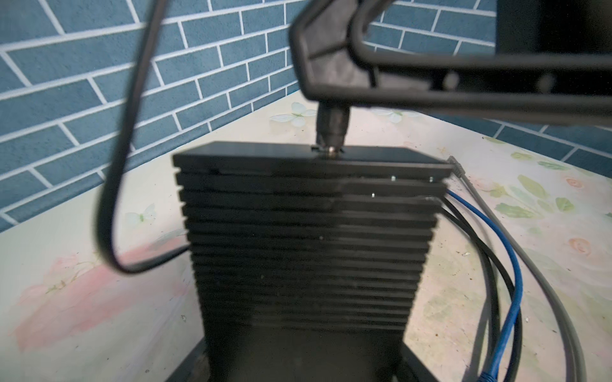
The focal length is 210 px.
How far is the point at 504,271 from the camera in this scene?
24.6 centimetres

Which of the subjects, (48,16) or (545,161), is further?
(545,161)

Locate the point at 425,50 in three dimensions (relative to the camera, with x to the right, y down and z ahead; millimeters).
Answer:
(311, -361, 522)

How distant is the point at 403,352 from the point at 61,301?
0.34 m

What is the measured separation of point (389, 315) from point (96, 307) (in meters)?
0.31

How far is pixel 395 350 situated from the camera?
0.232 ft

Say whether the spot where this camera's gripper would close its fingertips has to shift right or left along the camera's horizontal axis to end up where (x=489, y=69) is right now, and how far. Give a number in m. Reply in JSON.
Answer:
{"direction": "right", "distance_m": 0.036}

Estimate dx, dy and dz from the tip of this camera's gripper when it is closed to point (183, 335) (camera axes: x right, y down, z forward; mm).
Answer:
(-114, 68, 122)

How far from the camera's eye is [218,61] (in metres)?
0.43

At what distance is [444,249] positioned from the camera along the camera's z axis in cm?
27.9

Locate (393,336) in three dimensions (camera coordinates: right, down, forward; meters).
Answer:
(0.031, 0.038, 0.069)

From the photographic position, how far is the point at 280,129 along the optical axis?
0.45 meters

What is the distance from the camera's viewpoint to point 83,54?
11.63 inches

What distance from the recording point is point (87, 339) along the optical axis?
21.4cm

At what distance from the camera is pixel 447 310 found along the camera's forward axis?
23.2cm

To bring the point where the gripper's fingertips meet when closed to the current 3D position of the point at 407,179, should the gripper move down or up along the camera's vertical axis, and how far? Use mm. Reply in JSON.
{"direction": "up", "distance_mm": 58}

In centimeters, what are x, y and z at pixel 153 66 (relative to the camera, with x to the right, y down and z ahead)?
(-24.1, -22.4, 35.9)

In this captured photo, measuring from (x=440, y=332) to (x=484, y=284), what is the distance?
8.8cm

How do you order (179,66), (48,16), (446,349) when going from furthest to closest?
1. (179,66)
2. (48,16)
3. (446,349)

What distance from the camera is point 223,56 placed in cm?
43.3

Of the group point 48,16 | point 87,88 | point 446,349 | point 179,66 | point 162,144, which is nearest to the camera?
point 446,349

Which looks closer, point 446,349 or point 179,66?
point 446,349

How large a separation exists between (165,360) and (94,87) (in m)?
0.37

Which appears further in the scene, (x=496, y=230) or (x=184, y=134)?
(x=184, y=134)

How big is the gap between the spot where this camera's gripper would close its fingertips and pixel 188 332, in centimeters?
17.8

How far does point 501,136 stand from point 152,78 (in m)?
0.73

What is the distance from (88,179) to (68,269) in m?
0.18
